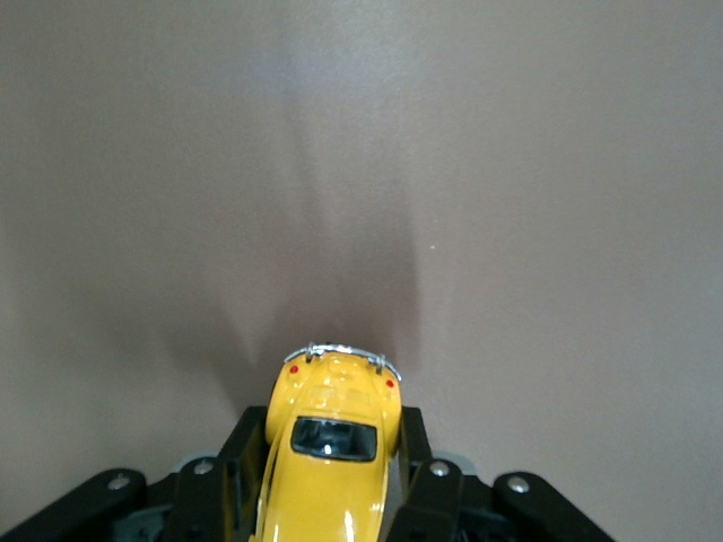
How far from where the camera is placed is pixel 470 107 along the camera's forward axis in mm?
158

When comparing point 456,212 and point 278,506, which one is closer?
point 278,506

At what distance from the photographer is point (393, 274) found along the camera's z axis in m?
0.162

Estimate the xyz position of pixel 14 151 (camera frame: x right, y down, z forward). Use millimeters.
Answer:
(-115, -40, 142)

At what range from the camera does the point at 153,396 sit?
0.156 meters

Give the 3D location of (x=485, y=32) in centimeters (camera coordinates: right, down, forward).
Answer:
(4.3, -8.7, 15.6)

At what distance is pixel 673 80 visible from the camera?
0.167 meters

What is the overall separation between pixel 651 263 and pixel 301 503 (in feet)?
0.520

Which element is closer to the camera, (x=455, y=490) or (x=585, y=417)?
(x=455, y=490)

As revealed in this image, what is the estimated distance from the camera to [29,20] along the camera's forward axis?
138 mm

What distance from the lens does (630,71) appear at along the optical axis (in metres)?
0.164

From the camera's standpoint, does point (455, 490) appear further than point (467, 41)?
No

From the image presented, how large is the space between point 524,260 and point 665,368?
0.260ft

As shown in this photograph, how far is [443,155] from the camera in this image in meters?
0.159

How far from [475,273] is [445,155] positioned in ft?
0.149

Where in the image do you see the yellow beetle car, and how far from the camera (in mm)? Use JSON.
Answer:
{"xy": [329, 451], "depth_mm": 126}

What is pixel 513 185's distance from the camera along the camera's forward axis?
0.537 ft

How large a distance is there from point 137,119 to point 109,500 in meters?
0.115
